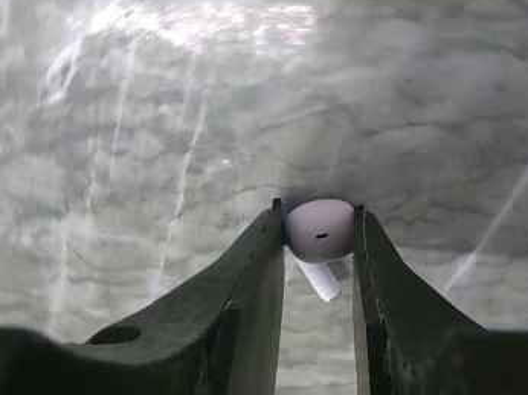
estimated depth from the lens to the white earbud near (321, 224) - 130mm
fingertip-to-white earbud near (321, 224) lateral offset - 1mm to the right
